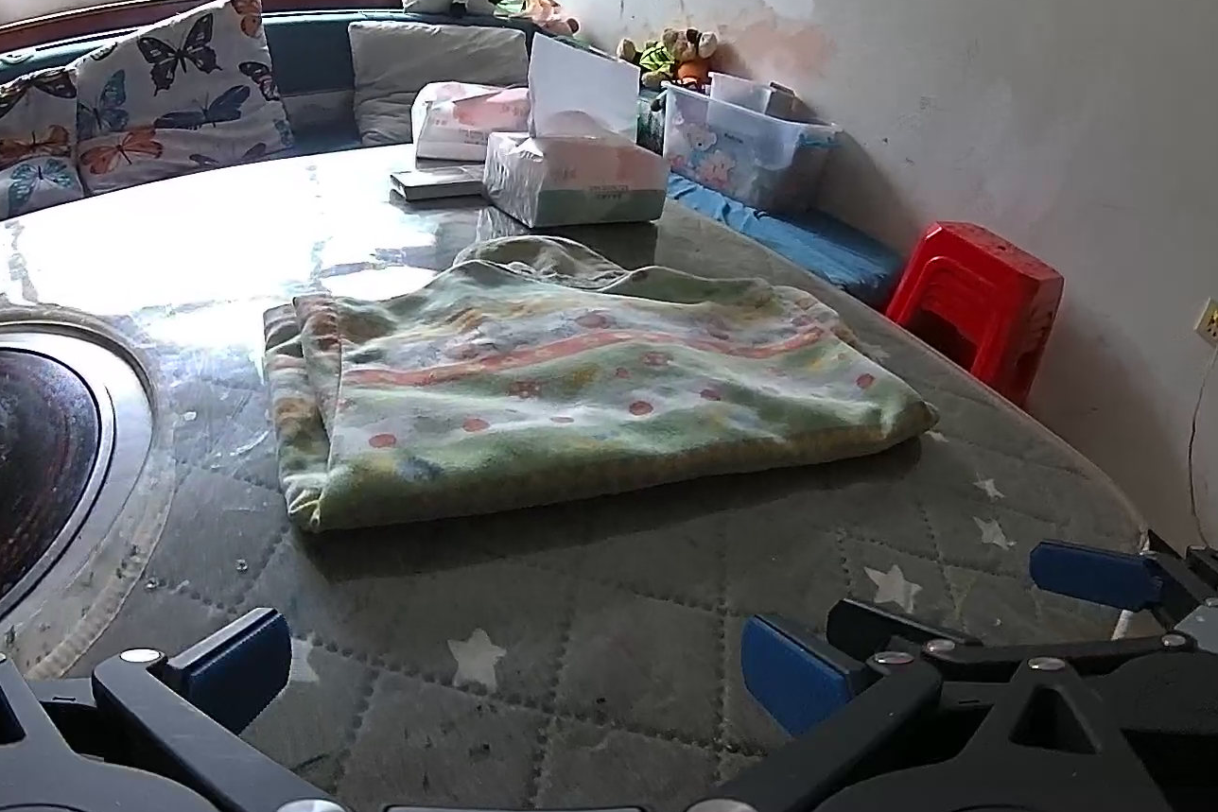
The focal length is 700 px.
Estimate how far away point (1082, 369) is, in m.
1.21
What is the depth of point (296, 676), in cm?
19.0
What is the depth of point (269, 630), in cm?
12.5
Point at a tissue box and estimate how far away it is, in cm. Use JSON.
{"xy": [551, 181], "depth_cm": 46.6}
